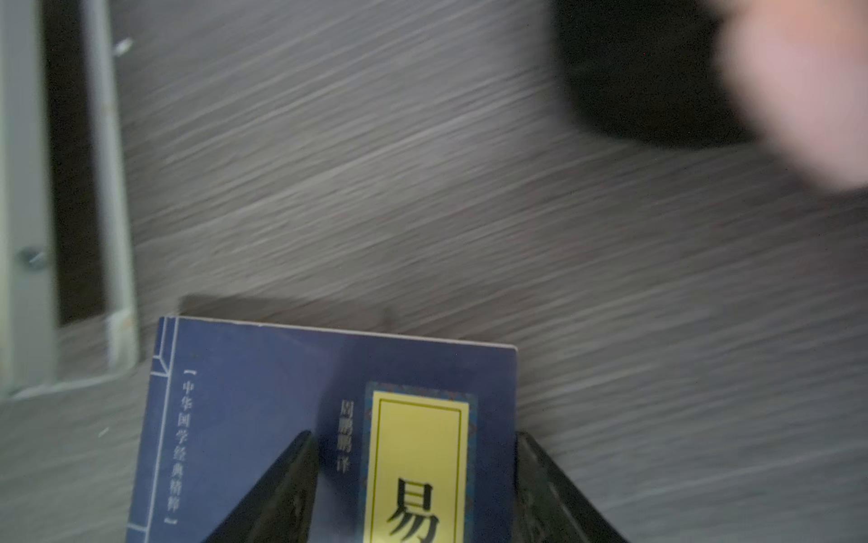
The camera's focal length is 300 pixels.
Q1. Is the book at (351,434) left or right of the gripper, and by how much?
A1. 18 millimeters to the left

